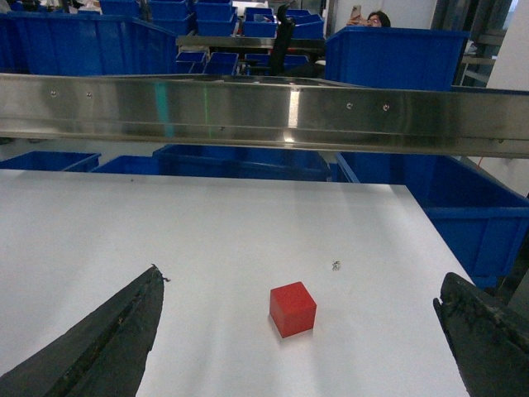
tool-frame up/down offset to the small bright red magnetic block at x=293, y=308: down 17.3 cm
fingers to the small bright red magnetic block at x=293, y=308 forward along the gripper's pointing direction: 14.6 cm
